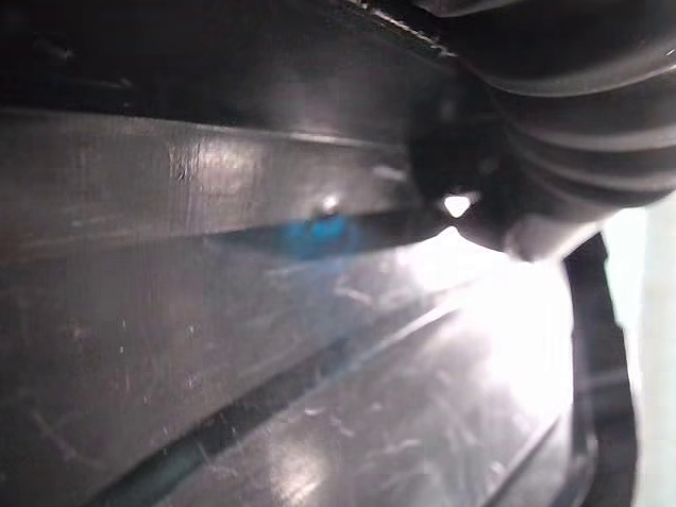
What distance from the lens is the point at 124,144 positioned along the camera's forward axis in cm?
7.6

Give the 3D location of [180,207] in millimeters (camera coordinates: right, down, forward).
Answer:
(-38, -11, 81)

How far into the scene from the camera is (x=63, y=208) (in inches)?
2.70

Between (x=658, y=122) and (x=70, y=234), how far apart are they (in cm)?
11.7

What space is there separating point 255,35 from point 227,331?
6.7 cm

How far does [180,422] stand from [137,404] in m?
0.010

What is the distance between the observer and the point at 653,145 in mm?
60

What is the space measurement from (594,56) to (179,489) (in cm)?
11.8

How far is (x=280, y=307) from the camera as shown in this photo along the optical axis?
9.1cm

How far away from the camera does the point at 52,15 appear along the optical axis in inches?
2.27

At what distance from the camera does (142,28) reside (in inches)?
2.50

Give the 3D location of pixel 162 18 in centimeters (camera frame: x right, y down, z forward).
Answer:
(-3.2, -4.3, 6.2)

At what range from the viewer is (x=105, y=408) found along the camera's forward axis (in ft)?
0.226

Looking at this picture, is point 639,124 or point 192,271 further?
point 192,271

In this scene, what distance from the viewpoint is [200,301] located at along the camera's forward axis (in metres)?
0.081

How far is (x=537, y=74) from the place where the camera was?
2.41 inches

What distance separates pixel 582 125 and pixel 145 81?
0.093m

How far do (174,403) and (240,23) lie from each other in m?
0.082

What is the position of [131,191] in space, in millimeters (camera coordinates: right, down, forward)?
(-47, -14, 75)
